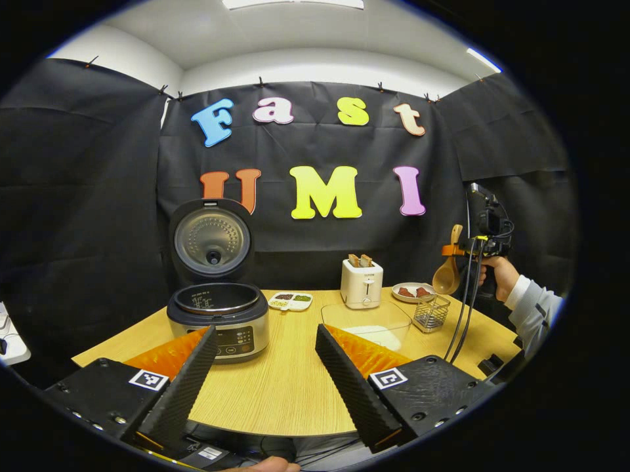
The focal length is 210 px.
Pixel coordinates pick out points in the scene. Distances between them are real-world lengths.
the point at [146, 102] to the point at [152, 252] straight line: 106.9 cm.
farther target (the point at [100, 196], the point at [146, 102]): The point at [146, 102].
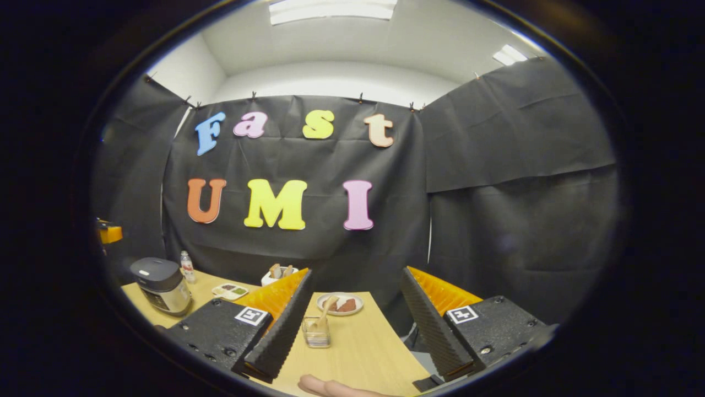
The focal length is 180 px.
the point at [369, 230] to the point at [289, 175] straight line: 59.9 cm.
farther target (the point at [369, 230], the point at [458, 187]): The point at [369, 230].
